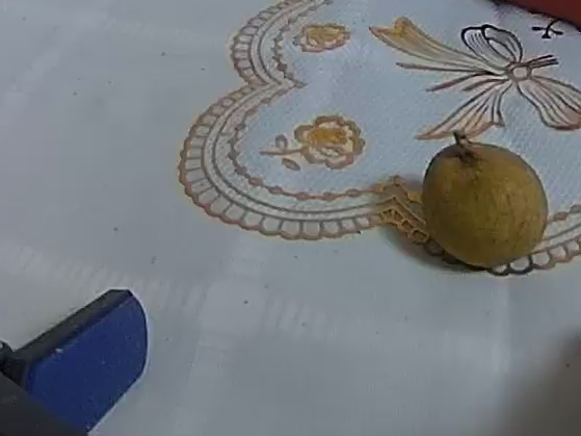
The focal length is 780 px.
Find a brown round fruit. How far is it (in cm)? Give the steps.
Position in the image: (485, 201)
Opposite edges: (423, 186), (545, 225)
Size in pixels = sqrt((545 - 423)**2 + (225 - 186)**2) = 128 px
Real size ~ 2.9 cm
Distance = focal length * real size / size in pixels = 780 * 2.9 / 128 = 17.7 cm
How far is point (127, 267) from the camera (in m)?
0.17
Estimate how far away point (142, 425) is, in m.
0.13
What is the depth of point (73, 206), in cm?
17.9
